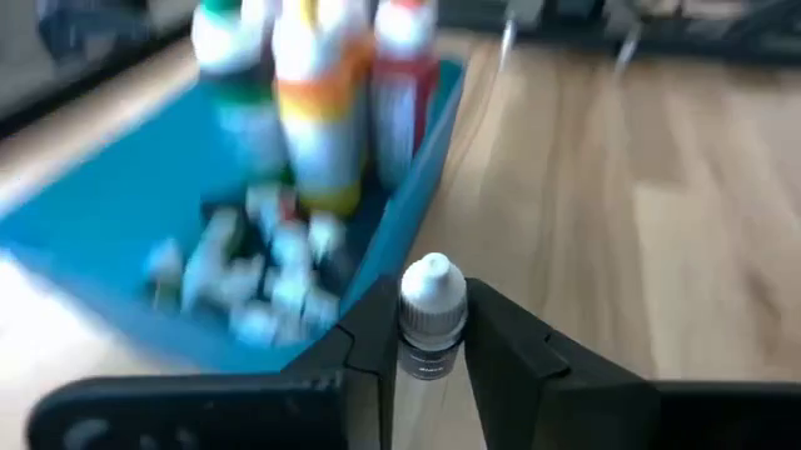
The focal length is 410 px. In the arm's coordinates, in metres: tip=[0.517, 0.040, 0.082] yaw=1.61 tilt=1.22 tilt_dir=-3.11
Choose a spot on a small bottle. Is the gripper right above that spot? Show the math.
Small bottle: at (431, 318)
Going straight down, the gripper lands at: (428, 413)
Error right in the image ≈ -0.005 m
Error up in the image ≈ -0.018 m (measured parallel to the ground, though from here the point appears above the landing spot)
Image right, in the arm's axes = (cos(yaw), sin(yaw)) = (cos(1.61), sin(1.61)) = (-0.039, 0.999)
Image up, in the arm's axes = (-sin(yaw), cos(yaw)) = (-0.999, -0.039)
Move = error right × image right + error up × image up = -0.005 × (-0.039, 0.999) + (-0.018) × (-0.999, -0.039) = (0.018, -0.004) m
Goal = tip + move = (0.517, 0.040) + (0.018, -0.004) = (0.535, 0.036) m
Distance to move = √(0.018² + (-0.004)²) = 0.018 m
Lined up (within 0.02 m)? 0.018 < 0.02, so yes
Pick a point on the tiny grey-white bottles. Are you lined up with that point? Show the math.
Tiny grey-white bottles: at (250, 281)
Going straight down, the gripper lands at: (428, 413)
Error right in the image ≈ -0.077 m
Error up in the image ≈ 0.049 m
Image right, in the arm's axes = (cos(yaw), sin(yaw)) = (cos(1.61), sin(1.61)) = (-0.039, 0.999)
Image up, in the arm's axes = (-sin(yaw), cos(yaw)) = (-0.999, -0.039)
Move = error right × image right + error up × image up = -0.077 × (-0.039, 0.999) + 0.049 × (-0.999, -0.039) = (-0.046, -0.079) m
Goal = tip + move = (0.517, 0.040) + (-0.046, -0.079) = (0.471, -0.039) m
Distance to move = √((-0.046)² + (-0.079)²) = 0.091 m
Lined up (within 0.02 m)? 0.091 ≥ 0.02, so no
